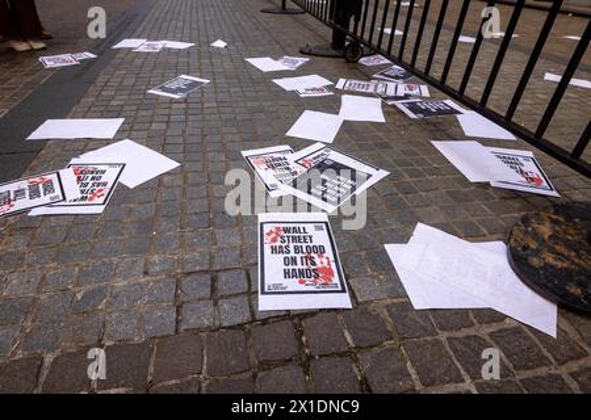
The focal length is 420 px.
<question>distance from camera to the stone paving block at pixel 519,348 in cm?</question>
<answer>85.4 cm.</answer>
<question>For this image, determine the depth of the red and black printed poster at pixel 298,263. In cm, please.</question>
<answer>98.6 cm.</answer>
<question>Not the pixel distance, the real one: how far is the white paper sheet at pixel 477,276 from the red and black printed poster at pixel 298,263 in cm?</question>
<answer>42.4 cm.</answer>
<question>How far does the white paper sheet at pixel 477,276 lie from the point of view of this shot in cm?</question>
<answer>98.9 cm.</answer>
